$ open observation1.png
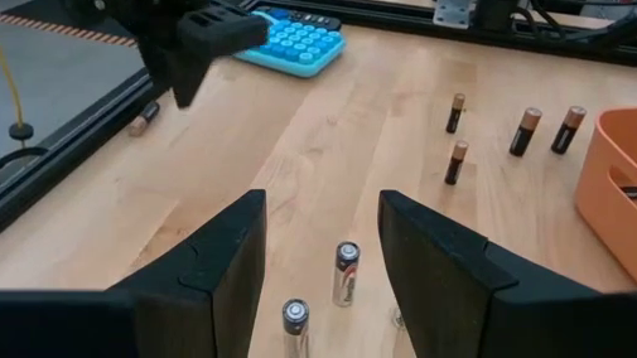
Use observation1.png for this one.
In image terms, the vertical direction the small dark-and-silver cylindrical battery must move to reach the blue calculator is up.
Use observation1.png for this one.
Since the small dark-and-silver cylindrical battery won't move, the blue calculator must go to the right in the image to meet it.
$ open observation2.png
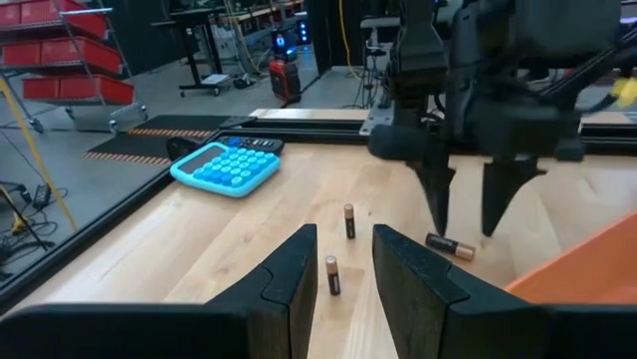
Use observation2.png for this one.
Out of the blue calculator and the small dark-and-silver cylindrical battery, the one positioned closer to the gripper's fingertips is the small dark-and-silver cylindrical battery.
